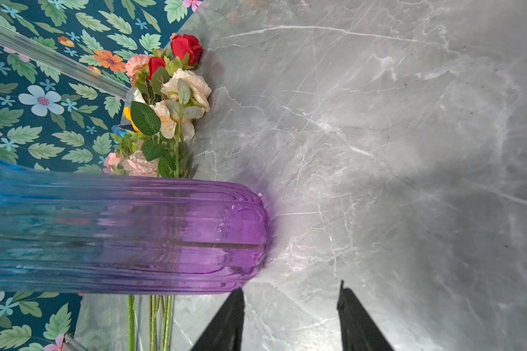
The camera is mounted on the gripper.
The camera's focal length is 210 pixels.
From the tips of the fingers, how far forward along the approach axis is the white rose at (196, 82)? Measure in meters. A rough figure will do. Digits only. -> 0.30
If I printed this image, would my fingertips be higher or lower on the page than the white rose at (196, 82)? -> Lower.
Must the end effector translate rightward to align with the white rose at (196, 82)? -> No.
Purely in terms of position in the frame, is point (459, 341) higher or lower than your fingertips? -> Lower.
